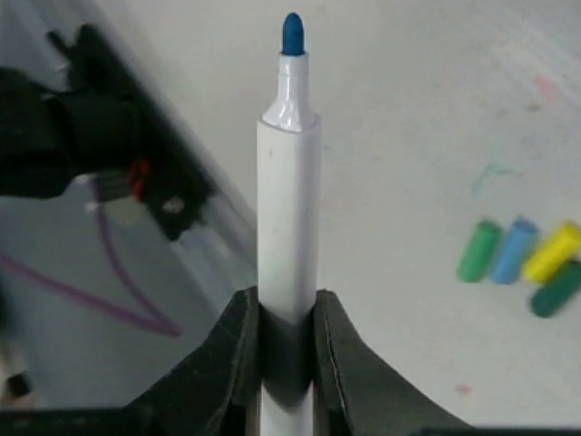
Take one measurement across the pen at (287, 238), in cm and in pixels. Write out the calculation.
True size ~ 1.2 cm
Endpoints: (257, 238), (317, 238)
Size in the image = 317 - 257 = 60 px
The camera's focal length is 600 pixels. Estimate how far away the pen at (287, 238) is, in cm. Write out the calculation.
Distance = focal length * true size / size in the image = 600 * 1.2 / 60 = 12.0 cm
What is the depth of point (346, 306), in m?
0.38
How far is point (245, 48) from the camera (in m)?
0.40
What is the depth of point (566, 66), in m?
0.26
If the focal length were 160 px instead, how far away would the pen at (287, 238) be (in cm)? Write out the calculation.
Distance = focal length * true size / size in the image = 160 * 1.2 / 60 = 3.2 cm
